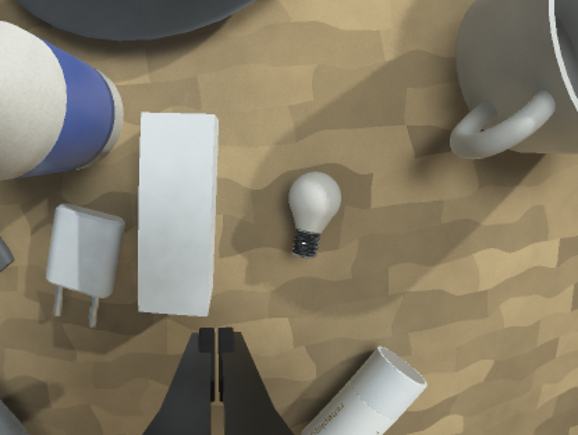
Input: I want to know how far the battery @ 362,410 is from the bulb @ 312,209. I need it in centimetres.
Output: 10.0
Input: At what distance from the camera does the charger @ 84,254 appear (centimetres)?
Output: 17.9
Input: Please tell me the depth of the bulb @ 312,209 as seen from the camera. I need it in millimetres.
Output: 181
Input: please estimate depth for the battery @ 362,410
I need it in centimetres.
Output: 19.2
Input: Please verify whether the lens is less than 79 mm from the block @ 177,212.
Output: no
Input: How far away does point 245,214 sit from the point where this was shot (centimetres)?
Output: 20.0
